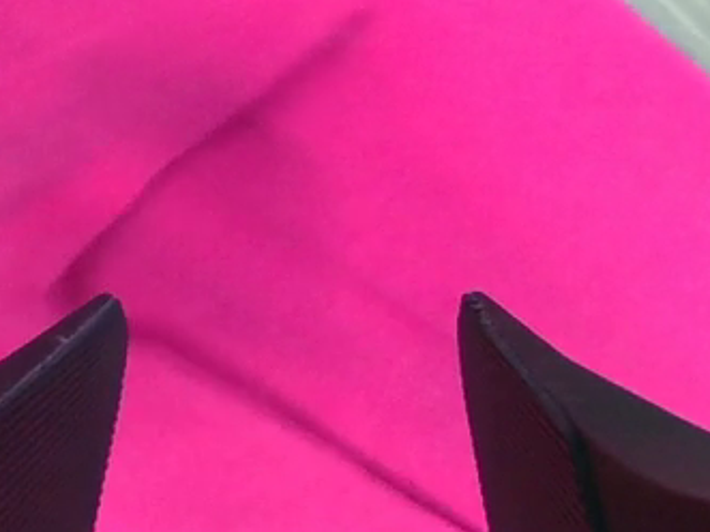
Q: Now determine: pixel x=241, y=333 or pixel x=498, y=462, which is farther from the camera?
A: Pixel x=241, y=333
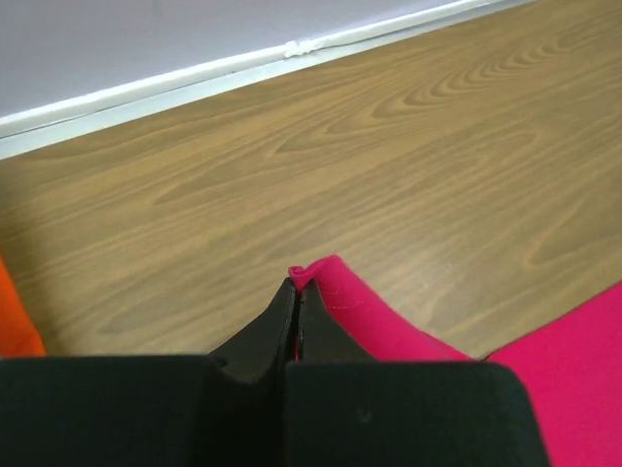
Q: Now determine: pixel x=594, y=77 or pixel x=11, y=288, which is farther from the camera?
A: Pixel x=594, y=77
